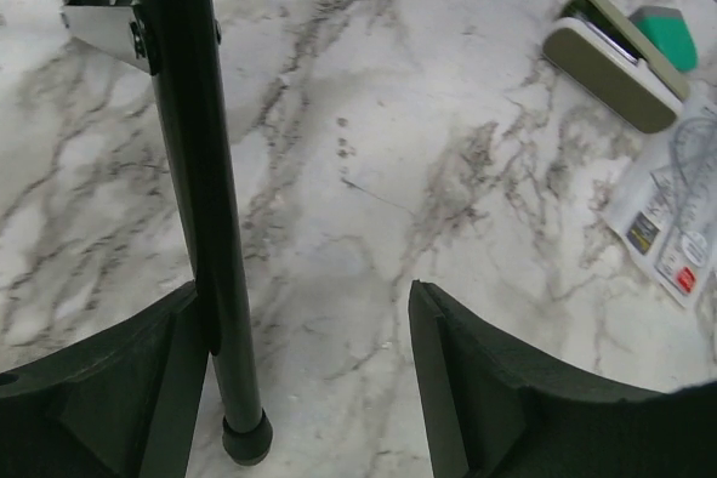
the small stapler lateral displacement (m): right: 0.174
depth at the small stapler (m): 0.301
